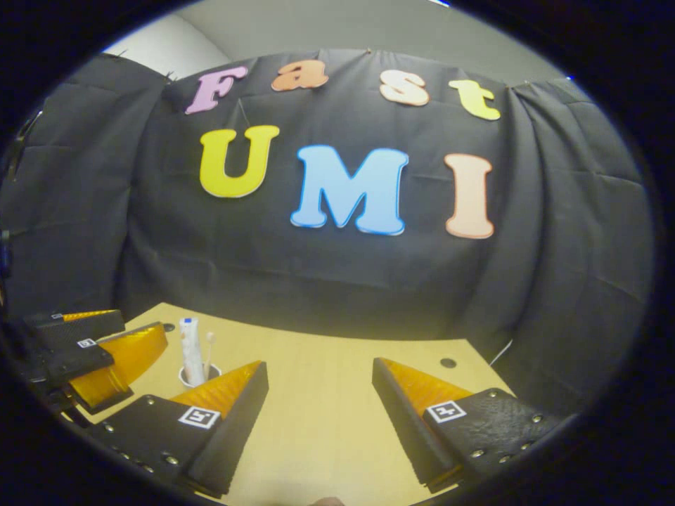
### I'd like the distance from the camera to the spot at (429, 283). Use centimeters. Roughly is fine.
That's 67 cm.

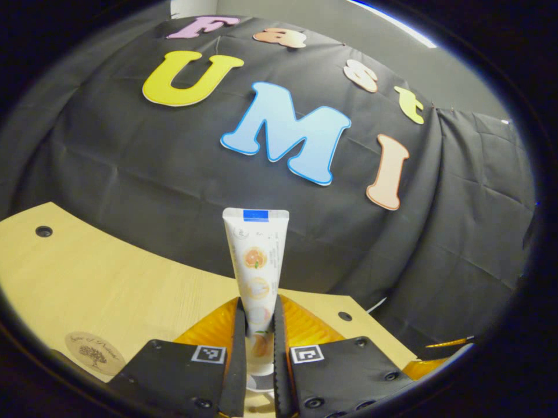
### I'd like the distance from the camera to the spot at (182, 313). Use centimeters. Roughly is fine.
That's 29 cm.

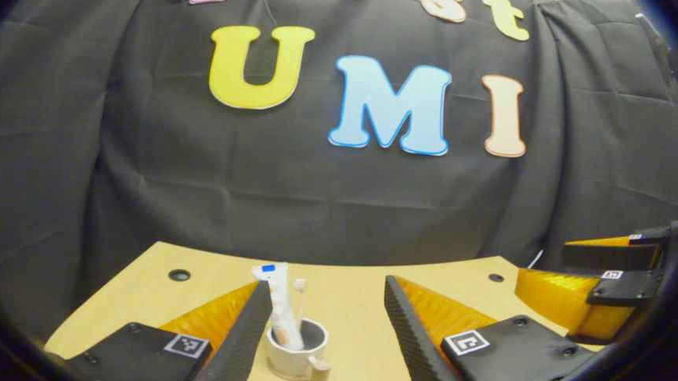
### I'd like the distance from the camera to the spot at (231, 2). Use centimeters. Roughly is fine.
That's 65 cm.

